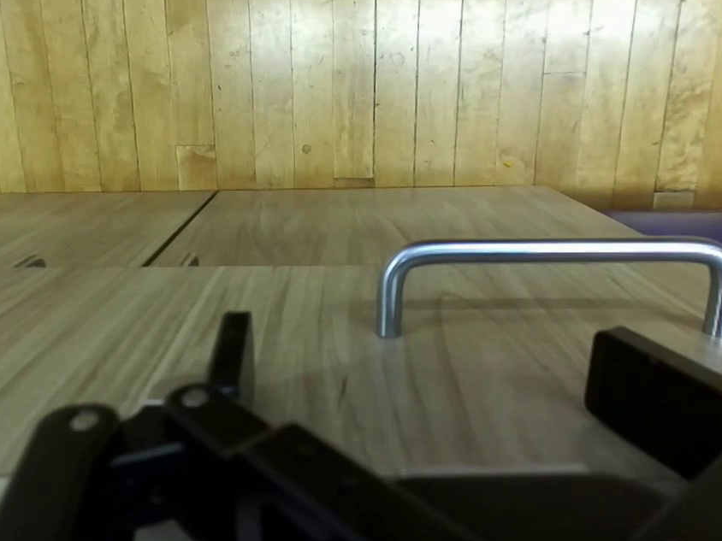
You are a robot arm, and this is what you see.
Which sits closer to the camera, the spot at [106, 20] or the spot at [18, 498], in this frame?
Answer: The spot at [18, 498]
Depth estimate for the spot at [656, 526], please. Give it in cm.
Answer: 7.7 cm
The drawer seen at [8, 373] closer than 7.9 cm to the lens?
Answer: No
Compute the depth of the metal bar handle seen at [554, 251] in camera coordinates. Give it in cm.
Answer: 19.0 cm
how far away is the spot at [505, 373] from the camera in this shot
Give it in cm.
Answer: 17.6 cm
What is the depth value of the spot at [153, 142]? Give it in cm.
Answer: 88.5 cm
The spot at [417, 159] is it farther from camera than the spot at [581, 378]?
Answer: Yes
